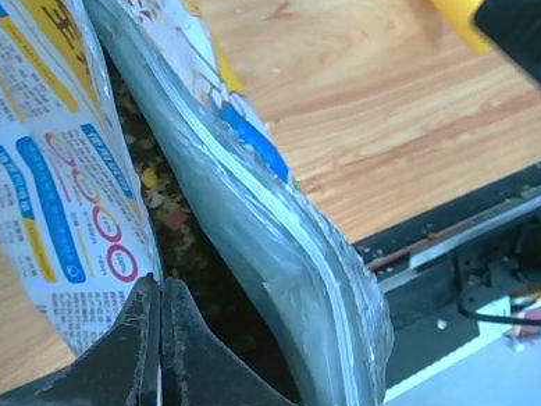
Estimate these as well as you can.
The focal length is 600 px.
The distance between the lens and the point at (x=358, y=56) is 0.52 metres.
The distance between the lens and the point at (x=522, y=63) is 0.17 metres.
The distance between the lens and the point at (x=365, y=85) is 0.53 metres.
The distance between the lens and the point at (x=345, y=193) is 0.53 metres.
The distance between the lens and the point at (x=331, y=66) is 0.50 metres.
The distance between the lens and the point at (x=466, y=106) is 0.60 metres.
